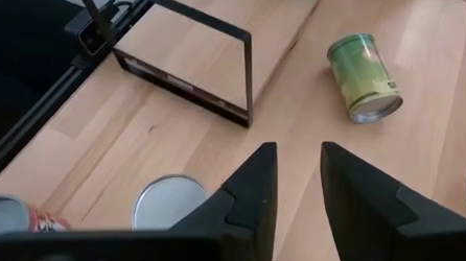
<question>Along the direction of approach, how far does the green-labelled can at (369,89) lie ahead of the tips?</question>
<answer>Roughly 0.284 metres.</answer>
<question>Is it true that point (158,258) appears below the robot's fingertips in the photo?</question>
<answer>Yes.</answer>
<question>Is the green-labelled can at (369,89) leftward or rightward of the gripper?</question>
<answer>Right, judging by the image.</answer>
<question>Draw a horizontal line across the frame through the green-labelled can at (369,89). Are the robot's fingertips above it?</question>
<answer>No.</answer>
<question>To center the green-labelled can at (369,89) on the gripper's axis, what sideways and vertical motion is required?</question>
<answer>Shift 0.107 metres right and 0.070 metres down.</answer>
